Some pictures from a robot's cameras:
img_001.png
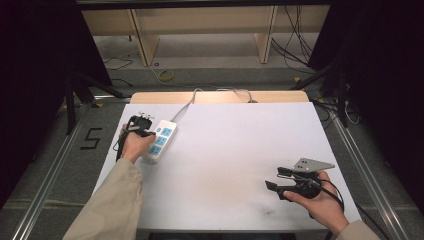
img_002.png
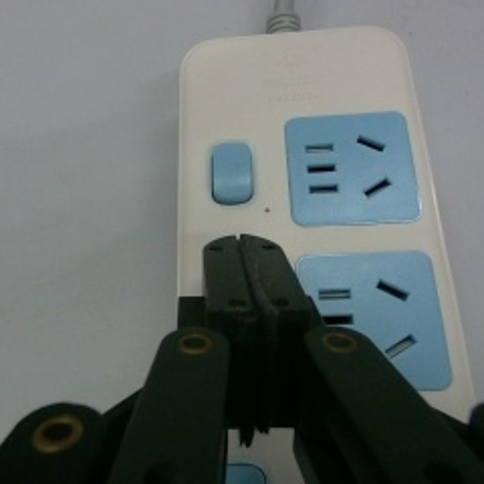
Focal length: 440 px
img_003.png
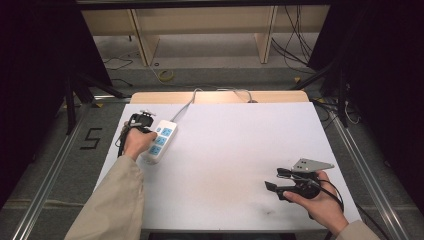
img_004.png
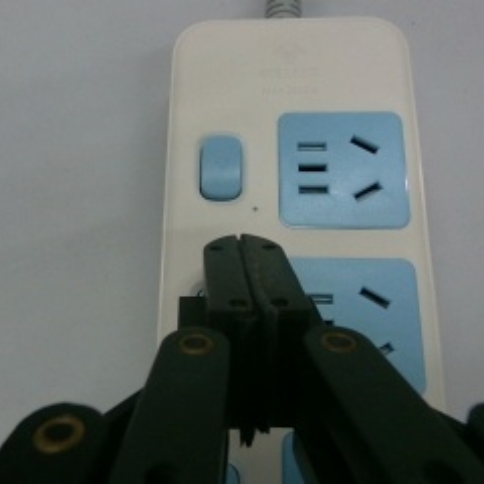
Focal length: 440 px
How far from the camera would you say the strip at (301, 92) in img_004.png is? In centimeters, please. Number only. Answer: 12.5
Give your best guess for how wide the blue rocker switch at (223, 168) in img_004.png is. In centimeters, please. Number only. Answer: 1.1
